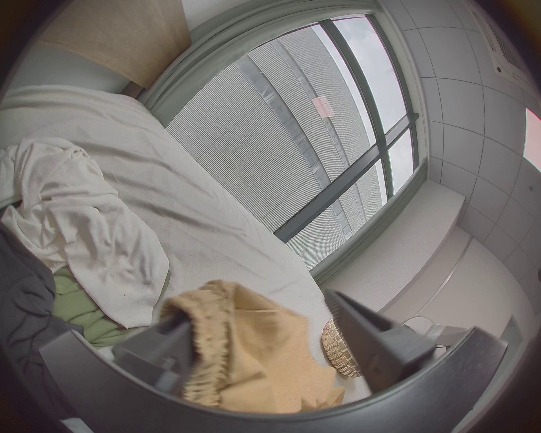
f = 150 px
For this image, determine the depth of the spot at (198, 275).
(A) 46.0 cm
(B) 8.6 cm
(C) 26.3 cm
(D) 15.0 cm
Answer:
(C)
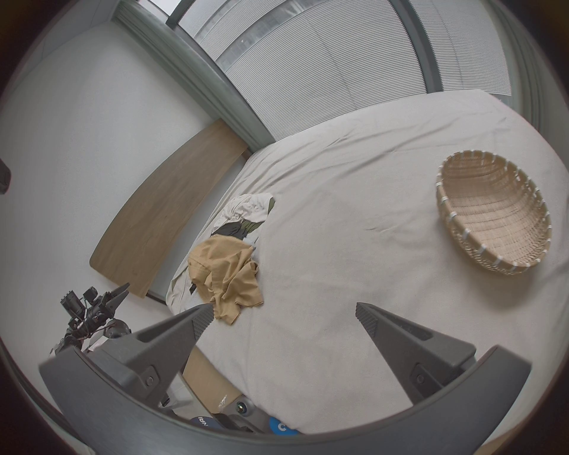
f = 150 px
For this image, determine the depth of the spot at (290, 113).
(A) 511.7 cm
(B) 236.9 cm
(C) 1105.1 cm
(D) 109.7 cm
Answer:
(D)
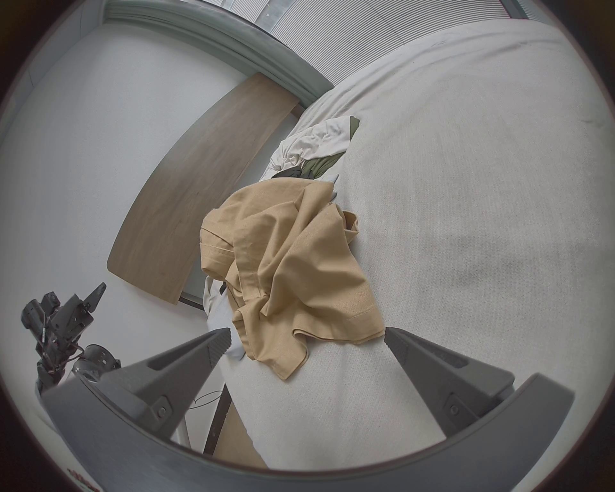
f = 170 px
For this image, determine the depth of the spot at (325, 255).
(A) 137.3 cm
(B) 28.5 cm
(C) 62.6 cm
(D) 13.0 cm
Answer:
(D)
